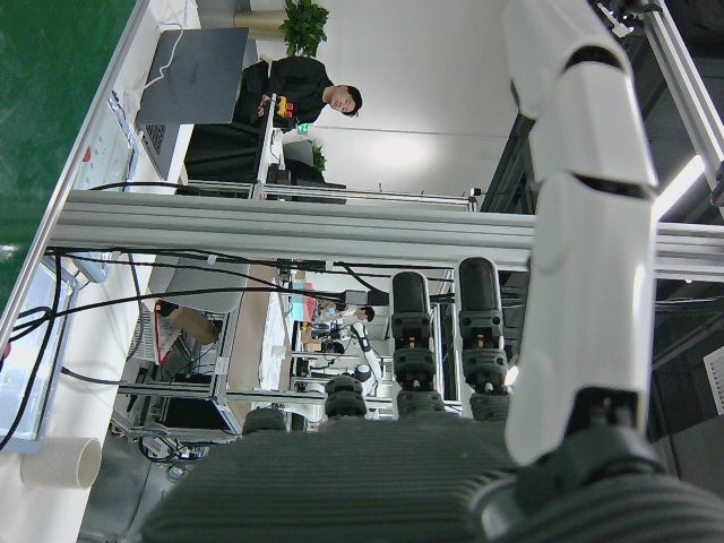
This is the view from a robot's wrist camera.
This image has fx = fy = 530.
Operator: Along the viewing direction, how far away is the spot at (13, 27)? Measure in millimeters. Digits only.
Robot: 341
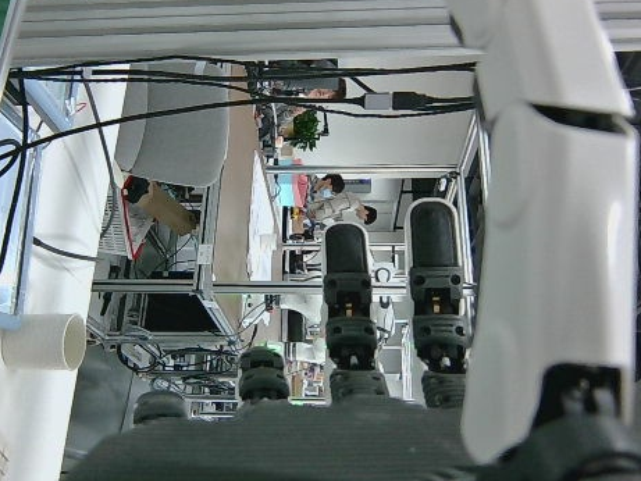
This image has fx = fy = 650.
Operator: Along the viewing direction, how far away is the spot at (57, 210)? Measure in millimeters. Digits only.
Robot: 1065
